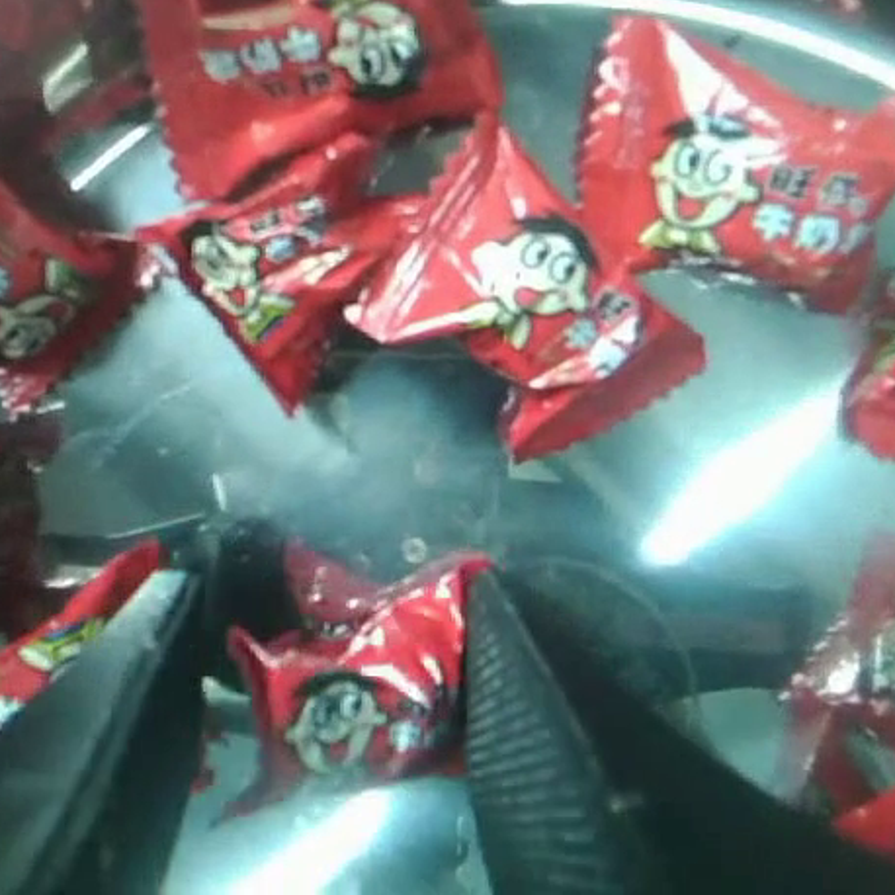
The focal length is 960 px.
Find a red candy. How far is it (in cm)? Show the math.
Pixel: (718, 170)
Edge pixels: (587, 127), (876, 216)
Size in the image = √((876 - 587)² + (216 - 127)²) = 302 px
Physical size ≈ 3.3 cm
Depth = focal length × physical size / size in the image = 960 × 3.3 / 302 = 10.5 cm
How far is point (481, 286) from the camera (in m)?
0.108
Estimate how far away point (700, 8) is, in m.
0.118
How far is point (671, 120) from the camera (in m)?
0.111
